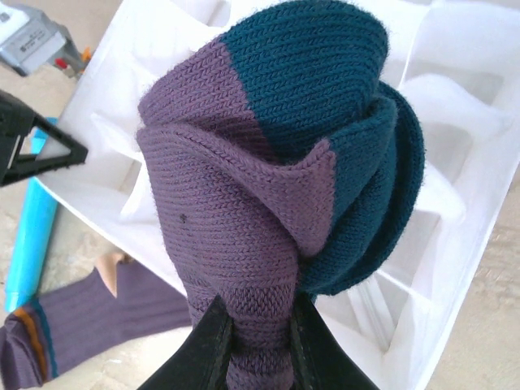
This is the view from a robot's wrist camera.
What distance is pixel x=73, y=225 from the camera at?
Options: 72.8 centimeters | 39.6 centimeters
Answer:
39.6 centimeters
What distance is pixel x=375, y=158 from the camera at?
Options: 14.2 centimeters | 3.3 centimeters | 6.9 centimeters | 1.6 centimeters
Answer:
6.9 centimeters
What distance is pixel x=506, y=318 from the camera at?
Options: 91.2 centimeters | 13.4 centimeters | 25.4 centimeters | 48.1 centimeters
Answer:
25.4 centimeters
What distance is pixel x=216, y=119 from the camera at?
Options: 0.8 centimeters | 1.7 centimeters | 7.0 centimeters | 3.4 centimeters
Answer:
7.0 centimeters
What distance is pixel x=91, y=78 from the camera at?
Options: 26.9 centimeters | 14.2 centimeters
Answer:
26.9 centimeters
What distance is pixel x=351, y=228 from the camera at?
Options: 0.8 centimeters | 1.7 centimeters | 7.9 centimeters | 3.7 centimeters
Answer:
7.9 centimeters
